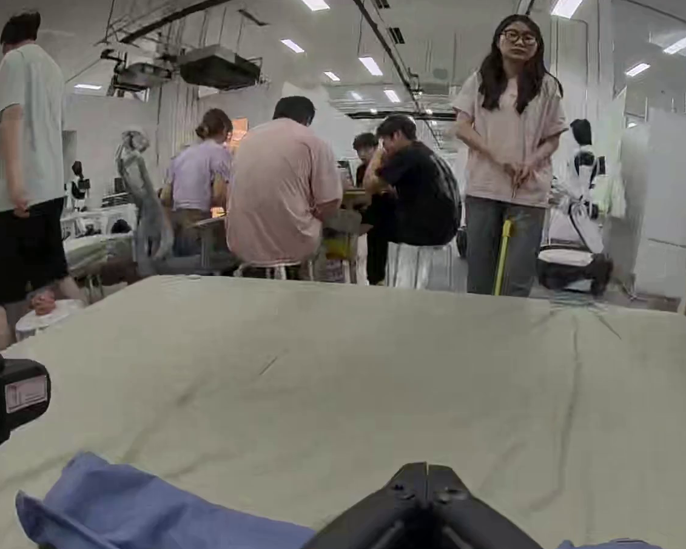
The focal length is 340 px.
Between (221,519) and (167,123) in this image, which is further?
(167,123)

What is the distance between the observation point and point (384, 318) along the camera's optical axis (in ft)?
2.712

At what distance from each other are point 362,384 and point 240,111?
7.368 meters

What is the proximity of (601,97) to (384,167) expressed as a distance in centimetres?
496.2

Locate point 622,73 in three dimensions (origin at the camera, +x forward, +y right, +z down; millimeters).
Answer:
(4825, 5395, -4565)

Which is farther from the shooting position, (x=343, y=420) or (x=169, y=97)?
(x=169, y=97)

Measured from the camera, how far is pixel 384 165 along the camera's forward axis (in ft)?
6.357

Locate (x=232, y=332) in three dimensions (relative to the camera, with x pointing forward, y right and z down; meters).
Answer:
(0.775, -0.258, 0.125)

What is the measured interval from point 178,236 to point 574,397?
193.8 cm

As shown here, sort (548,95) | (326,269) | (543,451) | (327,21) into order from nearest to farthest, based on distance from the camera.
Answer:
(543,451)
(548,95)
(326,269)
(327,21)

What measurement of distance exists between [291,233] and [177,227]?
780mm

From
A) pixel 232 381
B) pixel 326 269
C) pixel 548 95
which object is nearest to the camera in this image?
pixel 232 381

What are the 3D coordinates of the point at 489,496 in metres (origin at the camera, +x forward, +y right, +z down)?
(0.295, 0.147, 0.240)

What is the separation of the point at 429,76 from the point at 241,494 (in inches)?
355.75

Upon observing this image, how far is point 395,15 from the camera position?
610.5 cm

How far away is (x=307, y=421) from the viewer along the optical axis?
459mm

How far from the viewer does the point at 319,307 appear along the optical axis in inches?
35.78

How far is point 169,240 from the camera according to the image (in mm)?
1714

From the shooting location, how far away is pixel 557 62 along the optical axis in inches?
170.45

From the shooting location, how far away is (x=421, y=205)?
195.6 cm

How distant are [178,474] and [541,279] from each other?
3.034 metres

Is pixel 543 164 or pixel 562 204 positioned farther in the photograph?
pixel 562 204

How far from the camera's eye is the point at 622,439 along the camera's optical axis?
32.9 centimetres
